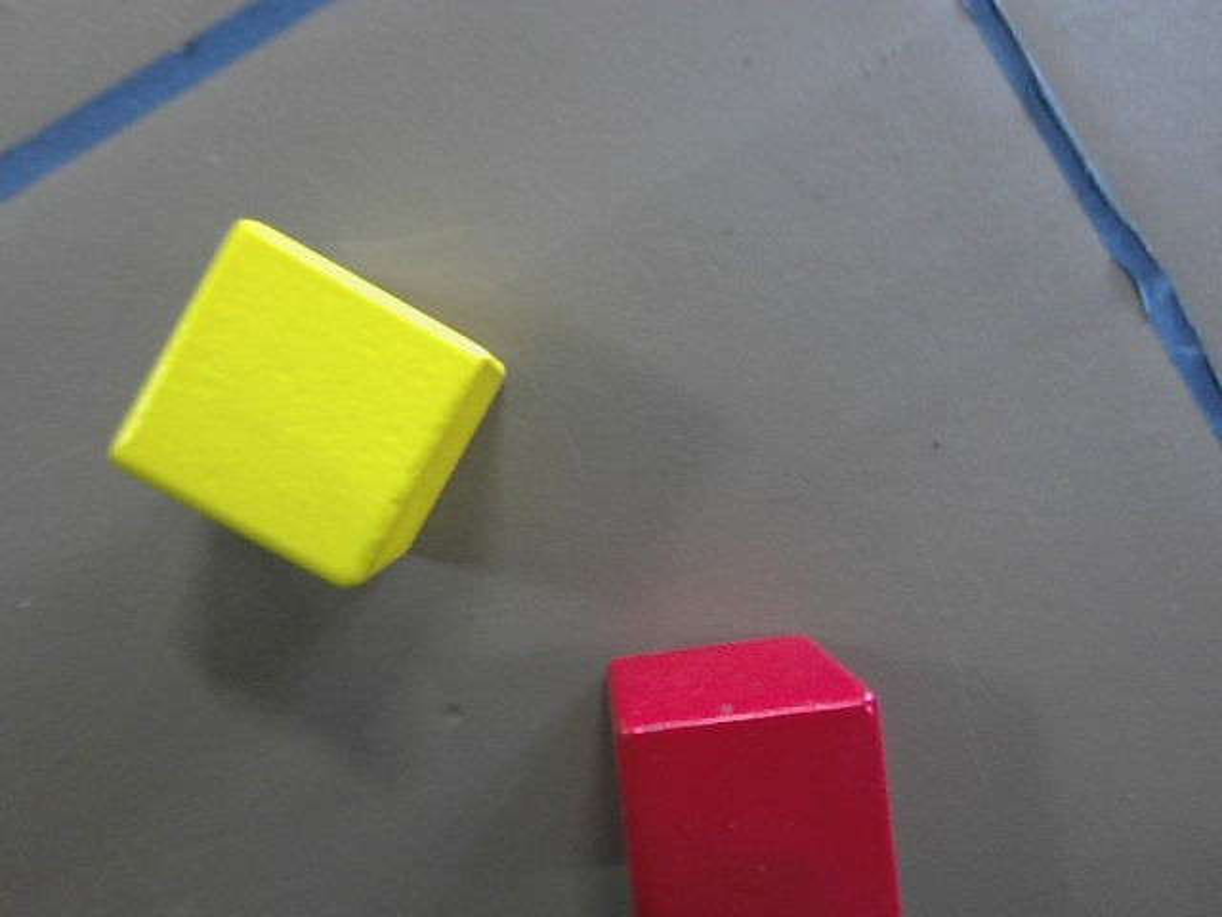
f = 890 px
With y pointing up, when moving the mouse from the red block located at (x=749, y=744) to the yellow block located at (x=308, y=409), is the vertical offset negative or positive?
Positive.
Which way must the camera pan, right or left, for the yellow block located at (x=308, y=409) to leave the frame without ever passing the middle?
Right.
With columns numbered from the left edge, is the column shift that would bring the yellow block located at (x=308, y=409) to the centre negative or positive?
Positive.
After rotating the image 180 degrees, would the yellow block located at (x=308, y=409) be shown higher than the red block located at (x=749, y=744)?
No.
